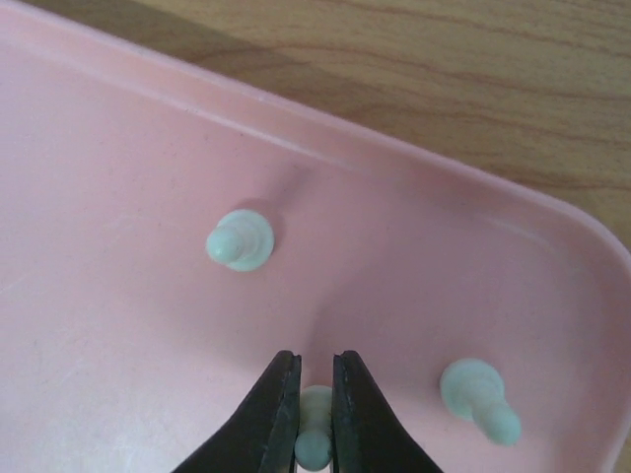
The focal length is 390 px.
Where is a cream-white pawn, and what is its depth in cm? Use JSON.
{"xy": [312, 448], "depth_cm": 7.8}
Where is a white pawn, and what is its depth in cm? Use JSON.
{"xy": [471, 384], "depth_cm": 9.5}
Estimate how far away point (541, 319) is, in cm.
10.0
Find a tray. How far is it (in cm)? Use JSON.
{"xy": [417, 261], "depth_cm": 10.2}
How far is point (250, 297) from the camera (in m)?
0.105
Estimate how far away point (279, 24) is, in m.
0.105
